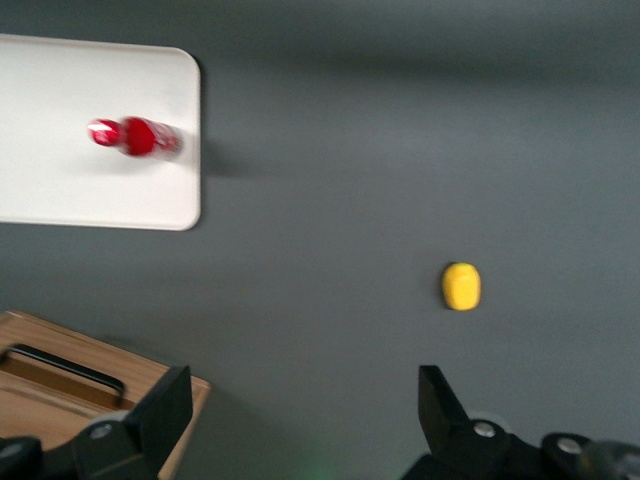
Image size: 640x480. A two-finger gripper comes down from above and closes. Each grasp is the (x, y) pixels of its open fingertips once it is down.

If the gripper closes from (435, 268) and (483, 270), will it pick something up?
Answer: Yes

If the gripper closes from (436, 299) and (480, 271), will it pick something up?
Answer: Yes

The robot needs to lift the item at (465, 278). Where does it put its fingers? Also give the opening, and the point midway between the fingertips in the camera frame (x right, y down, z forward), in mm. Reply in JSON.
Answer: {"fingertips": [[432, 284], [483, 283]], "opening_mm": 85, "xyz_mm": [219, 71, 632]}

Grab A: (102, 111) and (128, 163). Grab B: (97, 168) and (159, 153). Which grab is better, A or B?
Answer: A

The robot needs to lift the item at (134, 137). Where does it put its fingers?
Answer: [[121, 106], [121, 163]]

